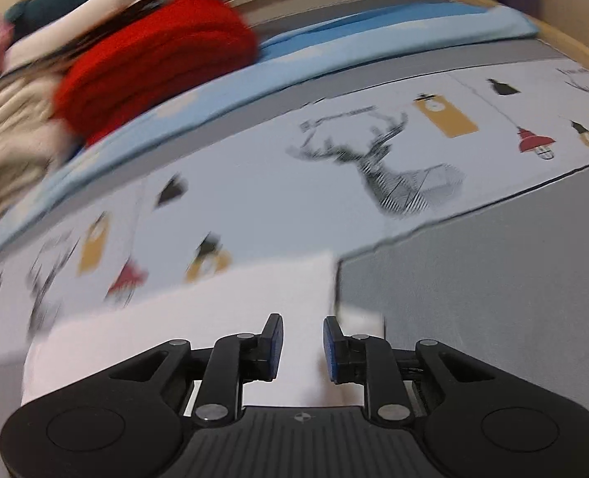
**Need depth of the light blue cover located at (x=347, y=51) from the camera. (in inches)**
22.7 inches.

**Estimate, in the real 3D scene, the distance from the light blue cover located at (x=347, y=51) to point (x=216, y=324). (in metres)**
0.597 metres.

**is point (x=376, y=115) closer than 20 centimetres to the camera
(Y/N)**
N.

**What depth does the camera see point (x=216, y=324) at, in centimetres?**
29.9 centimetres.

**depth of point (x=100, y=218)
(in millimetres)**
497 millimetres.

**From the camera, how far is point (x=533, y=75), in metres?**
0.424 metres.

